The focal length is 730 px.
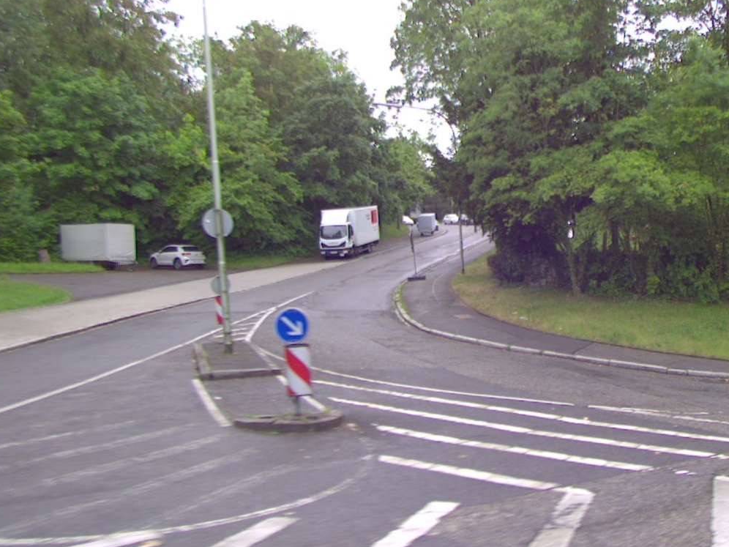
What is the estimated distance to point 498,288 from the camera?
25988 mm

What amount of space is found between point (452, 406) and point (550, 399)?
1.76 metres

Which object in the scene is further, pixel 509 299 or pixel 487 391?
pixel 509 299

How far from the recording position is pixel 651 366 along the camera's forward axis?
52.8 feet

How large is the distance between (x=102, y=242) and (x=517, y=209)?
100 ft

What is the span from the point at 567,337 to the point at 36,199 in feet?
133

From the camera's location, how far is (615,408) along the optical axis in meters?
10.5

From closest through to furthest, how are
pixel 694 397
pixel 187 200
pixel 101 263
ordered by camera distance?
pixel 694 397 < pixel 101 263 < pixel 187 200

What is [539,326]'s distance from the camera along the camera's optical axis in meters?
20.4

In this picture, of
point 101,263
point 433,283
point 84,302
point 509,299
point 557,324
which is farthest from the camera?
point 101,263

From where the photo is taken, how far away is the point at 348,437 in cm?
847

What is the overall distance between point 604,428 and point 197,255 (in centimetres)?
4178

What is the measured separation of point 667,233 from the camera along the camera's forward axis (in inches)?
840

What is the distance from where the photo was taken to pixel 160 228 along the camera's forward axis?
51.7 meters

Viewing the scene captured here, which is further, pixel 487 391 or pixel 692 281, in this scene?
pixel 692 281

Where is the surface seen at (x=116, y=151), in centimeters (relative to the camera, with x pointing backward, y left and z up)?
(-5741, 1792, 848)

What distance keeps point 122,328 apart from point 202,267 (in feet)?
91.3

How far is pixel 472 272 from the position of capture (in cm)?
3302

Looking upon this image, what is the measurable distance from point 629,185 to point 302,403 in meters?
12.5

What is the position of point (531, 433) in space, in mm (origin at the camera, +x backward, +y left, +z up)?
(-8560, -2031, -1871)

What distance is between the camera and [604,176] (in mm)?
22920

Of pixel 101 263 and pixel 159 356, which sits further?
pixel 101 263

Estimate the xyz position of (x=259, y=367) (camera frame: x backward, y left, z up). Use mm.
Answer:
(-13659, 1879, -1664)
